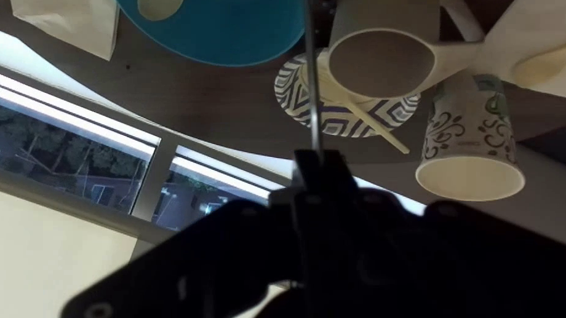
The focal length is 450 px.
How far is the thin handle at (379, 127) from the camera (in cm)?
51.1
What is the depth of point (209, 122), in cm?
66.4
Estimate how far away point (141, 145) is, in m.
1.159
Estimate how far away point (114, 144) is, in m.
1.176
